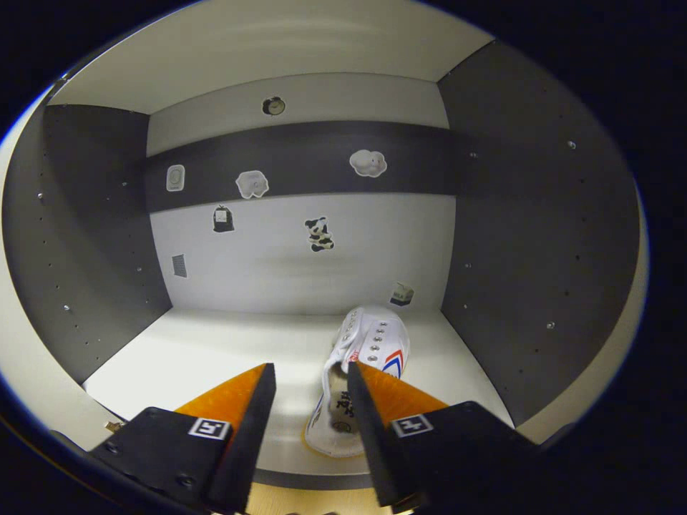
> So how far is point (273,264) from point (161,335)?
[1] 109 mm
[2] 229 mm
[2]
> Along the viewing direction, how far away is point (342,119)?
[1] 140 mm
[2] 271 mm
[2]
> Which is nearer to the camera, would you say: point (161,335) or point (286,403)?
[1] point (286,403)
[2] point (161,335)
[1]
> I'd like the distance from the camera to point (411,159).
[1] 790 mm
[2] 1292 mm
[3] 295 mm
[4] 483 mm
[3]
